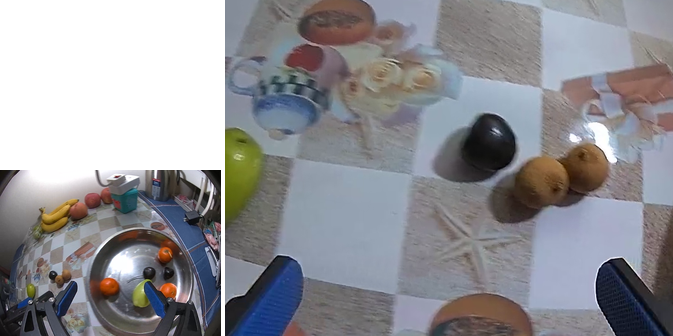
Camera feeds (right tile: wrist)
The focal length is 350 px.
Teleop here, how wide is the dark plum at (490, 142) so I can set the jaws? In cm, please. Approx. 2.7 cm.
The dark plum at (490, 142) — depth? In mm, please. Approx. 168 mm.
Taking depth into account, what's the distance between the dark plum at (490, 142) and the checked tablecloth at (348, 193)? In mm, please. Approx. 77 mm.
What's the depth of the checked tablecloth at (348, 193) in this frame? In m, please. Approx. 0.179 m.
